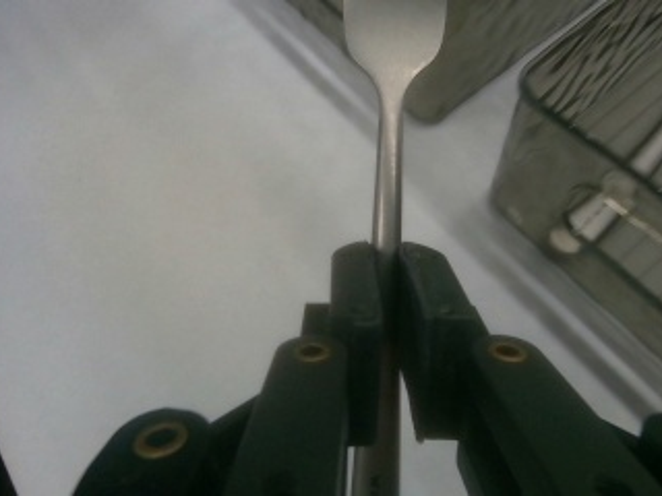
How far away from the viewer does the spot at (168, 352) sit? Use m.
0.204 m.

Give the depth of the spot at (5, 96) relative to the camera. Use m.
0.277 m.

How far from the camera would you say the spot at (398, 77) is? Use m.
0.093 m.

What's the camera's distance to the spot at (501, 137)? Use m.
0.215 m.

